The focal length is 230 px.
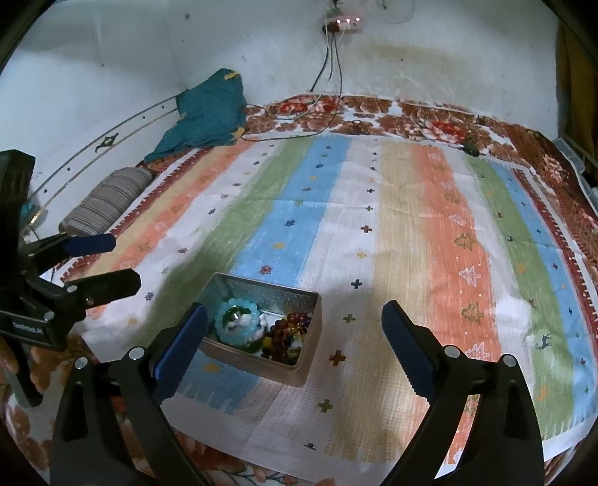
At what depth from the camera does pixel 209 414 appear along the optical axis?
19.0 cm

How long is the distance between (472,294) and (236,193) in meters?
0.534

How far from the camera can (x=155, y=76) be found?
2.744 feet

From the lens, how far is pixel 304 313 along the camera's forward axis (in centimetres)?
28.0

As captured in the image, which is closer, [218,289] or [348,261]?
[218,289]

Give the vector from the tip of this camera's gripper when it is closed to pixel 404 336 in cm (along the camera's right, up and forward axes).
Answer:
(4.4, -0.2, -4.5)

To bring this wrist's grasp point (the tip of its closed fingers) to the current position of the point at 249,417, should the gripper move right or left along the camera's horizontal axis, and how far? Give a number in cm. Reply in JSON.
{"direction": "left", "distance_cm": 5.3}

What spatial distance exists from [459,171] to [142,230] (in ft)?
2.860

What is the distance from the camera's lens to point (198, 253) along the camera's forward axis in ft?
1.318

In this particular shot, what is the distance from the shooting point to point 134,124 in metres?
0.826

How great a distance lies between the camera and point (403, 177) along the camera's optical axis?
0.502 m

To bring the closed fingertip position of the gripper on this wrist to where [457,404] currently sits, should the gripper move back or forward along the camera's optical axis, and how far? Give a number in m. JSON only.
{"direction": "back", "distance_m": 0.086}

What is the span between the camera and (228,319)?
0.981 feet

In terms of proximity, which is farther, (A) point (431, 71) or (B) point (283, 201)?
(A) point (431, 71)

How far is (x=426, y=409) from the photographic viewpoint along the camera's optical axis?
0.178 meters

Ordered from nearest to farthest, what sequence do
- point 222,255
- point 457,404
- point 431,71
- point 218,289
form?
1. point 457,404
2. point 218,289
3. point 222,255
4. point 431,71

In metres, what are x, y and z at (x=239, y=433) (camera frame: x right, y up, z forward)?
(-0.062, -0.198, 0.174)

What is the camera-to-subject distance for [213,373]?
0.237 m

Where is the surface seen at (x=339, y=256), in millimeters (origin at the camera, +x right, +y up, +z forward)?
(66, -20, 362)

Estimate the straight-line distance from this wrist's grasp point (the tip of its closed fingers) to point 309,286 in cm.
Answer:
20.5

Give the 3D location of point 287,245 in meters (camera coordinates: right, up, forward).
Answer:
(-0.019, -0.002, 0.398)

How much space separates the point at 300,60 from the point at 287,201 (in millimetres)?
836

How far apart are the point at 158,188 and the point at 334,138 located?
0.620 m

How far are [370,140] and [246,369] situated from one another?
734 mm

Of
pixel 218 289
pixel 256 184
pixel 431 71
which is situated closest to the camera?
pixel 218 289

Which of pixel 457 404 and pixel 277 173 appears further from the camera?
pixel 277 173

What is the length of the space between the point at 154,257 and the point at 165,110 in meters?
1.062
